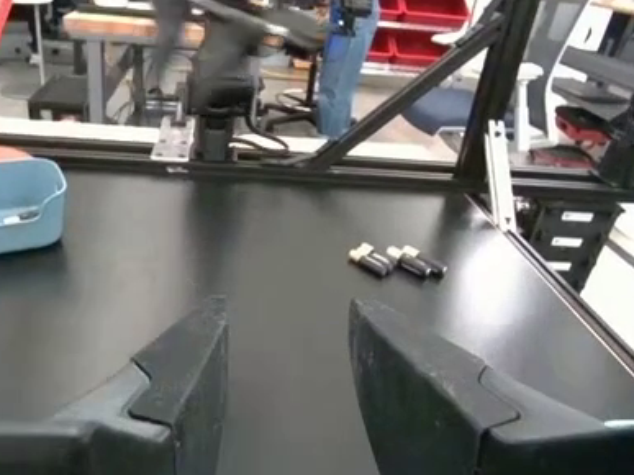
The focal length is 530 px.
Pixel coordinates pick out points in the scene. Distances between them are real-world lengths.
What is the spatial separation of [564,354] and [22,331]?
0.468 meters

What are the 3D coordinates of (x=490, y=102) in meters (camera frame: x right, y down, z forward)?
(0.244, -0.193, 0.795)

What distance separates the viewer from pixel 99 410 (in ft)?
0.192

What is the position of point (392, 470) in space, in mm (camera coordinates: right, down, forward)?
(11, 37, 86)

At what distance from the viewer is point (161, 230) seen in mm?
583

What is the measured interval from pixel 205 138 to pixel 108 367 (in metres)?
0.417

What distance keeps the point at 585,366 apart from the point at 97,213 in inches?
20.37

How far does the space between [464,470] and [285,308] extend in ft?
1.419

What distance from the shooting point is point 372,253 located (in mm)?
593

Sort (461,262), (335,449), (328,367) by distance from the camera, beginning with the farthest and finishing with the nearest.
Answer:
1. (461,262)
2. (328,367)
3. (335,449)

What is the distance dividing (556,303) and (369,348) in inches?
21.14

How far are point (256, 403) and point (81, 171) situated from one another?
465 millimetres

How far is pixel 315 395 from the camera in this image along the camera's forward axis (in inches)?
15.88

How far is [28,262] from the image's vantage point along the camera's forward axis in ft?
1.609

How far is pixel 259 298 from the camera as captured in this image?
0.499 meters

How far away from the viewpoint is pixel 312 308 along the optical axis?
0.500 meters

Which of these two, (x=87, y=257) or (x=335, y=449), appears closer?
(x=335, y=449)

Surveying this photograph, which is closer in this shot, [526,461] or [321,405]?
[526,461]

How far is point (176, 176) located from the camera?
716 mm

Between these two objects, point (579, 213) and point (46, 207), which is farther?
point (579, 213)

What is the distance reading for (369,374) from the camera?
94 millimetres

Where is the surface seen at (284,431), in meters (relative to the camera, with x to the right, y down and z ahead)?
(-0.024, 0.134, 0.368)

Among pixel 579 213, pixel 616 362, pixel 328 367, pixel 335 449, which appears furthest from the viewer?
pixel 579 213
